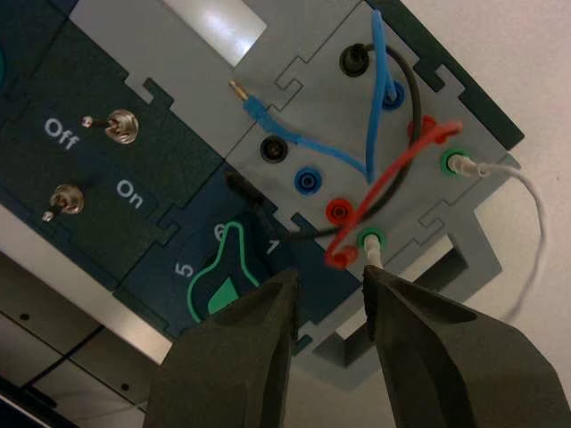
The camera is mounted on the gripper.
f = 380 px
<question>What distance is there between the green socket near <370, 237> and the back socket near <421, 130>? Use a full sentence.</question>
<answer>Measured point to point, the green socket near <370, 237> and the back socket near <421, 130> are 0.059 m apart.</answer>
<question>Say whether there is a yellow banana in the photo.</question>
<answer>No, there isn't one.</answer>
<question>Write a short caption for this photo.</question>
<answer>A gripper reaches toward a panel of colored sockets with wires plugged in and switches alongside.</answer>
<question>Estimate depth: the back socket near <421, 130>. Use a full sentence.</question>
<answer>Looking through the camera, the back socket near <421, 130> is about 0.177 m away.</answer>
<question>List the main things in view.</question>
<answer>Gripper fingers, a grey panel with colored sockets, red, blue, black and white wires, two metal toggle switches, and a dark panel with a green-outlined pointer.</answer>
